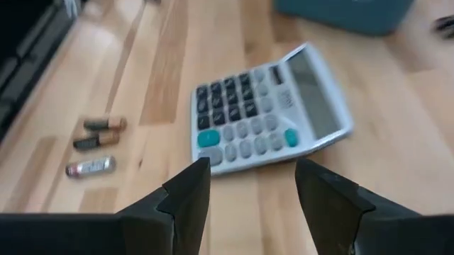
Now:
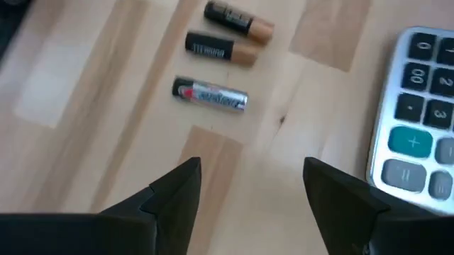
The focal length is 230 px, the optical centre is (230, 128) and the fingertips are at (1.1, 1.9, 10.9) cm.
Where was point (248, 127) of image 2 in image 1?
[120, 176]
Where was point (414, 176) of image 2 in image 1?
[215, 155]
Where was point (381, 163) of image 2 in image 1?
[197, 157]
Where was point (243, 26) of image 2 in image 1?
[105, 125]
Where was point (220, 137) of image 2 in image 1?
[103, 188]
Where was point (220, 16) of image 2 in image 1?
[92, 126]
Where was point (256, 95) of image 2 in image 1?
[122, 157]
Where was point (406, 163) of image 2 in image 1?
[209, 150]
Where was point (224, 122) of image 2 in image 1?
[105, 179]
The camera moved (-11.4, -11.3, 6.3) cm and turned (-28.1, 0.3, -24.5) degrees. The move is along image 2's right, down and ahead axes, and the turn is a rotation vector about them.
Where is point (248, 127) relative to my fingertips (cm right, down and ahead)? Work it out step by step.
Match in image 1: (120, 176)
Lens distortion: small
With the camera's turn undone = (120, 176) rotated by (28.1, -0.3, 24.5) degrees = (125, 9)
Parallax in x = 125 - 248 = -123 px
Pixels from centre = 125 - 230 = -105 px
Depth = (focal length * move right - pixels from centre * move ahead) / parallax = (230 * (-11.4) - (-105) * 6.3) / (-123) = (-2622 - (-661.5)) / (-123) = -1960.5 / (-123) = 15.9 cm
Right of the camera = (x - centre x) * depth / focal length = (248 - 230) * 15.9 / 230 = 1.2 cm
Down from the camera = (y - centre y) * depth / focal length = (127 - 128) * 15.9 / 230 = -0.1 cm
From the fingertips = (right, down, depth) - fingertips = (1.2, -0.1, 15.9) - (1.1, 1.9, 10.9) = (0.1, -2.0, 5.0) cm
Between the fingers? no
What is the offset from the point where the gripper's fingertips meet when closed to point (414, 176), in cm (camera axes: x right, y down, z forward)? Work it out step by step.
Match in image 1: (215, 155)
Lens distortion: small
With the camera's turn undone = (215, 155) rotated by (28.1, -0.3, 24.5) degrees = (228, 32)
Parallax in x = 228 - 414 = -186 px
Pixels from centre = 228 - 230 = -2 px
Depth = (focal length * move right - pixels from centre * move ahead) / parallax = (230 * (-11.4) - (-2) * 6.3) / (-186) = (-2622 - (-12.6)) / (-186) = -2609.4 / (-186) = 14.0 cm
Right of the camera = (x - centre x) * depth / focal length = (414 - 230) * 14.0 / 230 = 11.2 cm
Down from the camera = (y - centre y) * depth / focal length = (176 - 128) * 14.0 / 230 = 2.9 cm
From the fingertips = (right, down, depth) - fingertips = (11.2, 2.9, 14.0) - (1.1, 1.9, 10.9) = (10.1, 1.0, 3.1) cm
Between the fingers? no
